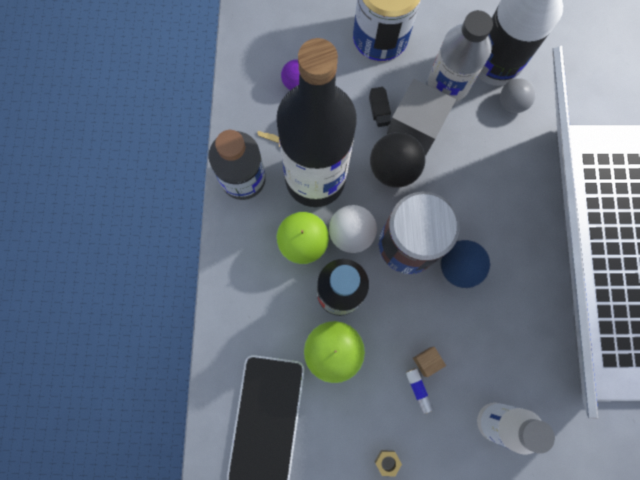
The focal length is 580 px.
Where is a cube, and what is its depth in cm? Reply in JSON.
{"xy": [421, 113], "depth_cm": 69.0}
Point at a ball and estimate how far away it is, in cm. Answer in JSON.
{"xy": [352, 229], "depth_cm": 66.2}
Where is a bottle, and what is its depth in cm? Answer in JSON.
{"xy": [462, 56], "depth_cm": 64.2}
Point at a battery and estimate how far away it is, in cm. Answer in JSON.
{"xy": [419, 391], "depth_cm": 66.8}
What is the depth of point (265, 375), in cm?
67.4
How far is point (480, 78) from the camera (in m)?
0.761
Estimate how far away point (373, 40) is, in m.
0.716
